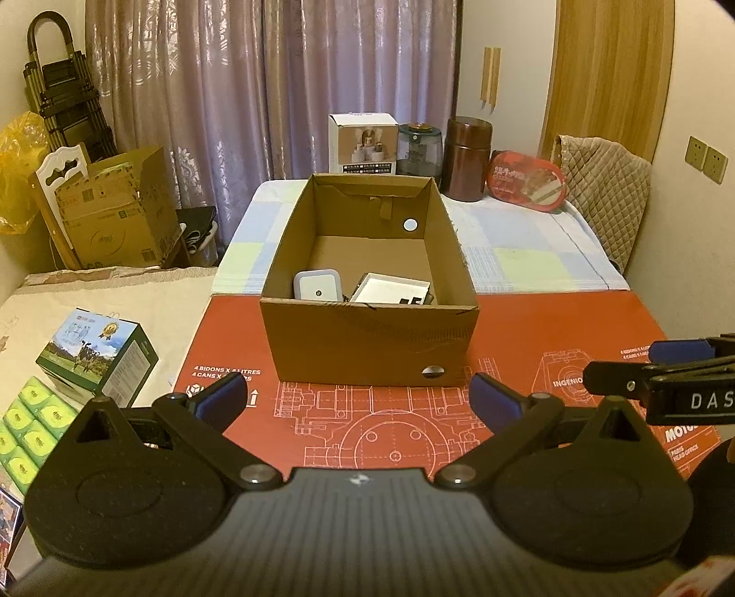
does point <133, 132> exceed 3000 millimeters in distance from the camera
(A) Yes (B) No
(B)
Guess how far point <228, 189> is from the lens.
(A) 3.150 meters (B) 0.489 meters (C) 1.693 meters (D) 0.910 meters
(C)
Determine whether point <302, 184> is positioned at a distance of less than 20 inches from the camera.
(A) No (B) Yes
(A)
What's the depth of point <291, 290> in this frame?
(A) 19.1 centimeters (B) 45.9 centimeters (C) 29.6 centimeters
(B)
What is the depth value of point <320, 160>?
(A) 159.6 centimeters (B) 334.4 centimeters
(A)
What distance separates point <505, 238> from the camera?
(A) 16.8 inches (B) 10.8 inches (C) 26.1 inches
(C)
